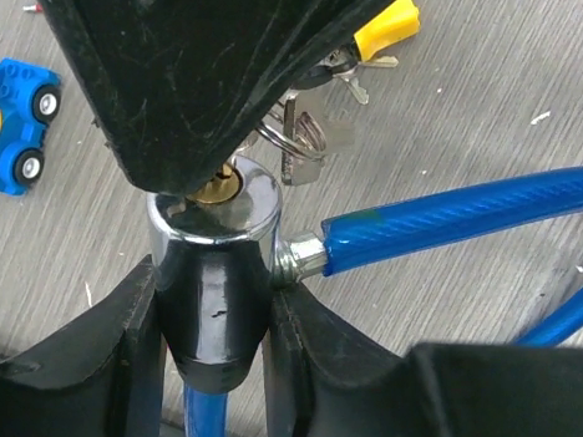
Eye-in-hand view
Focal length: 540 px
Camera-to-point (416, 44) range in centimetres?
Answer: 30.6
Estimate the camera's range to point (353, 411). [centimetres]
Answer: 5.0
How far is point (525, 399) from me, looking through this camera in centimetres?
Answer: 3.5
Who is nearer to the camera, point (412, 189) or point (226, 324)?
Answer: point (226, 324)
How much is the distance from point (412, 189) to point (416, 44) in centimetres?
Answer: 8.1
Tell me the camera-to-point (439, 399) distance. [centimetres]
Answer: 3.8
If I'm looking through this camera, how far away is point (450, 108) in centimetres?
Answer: 30.0
